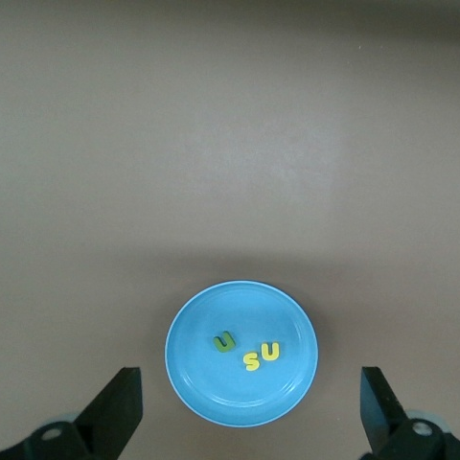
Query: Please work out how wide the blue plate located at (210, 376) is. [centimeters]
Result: 19.9 centimeters
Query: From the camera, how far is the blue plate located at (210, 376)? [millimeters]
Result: 503 millimeters
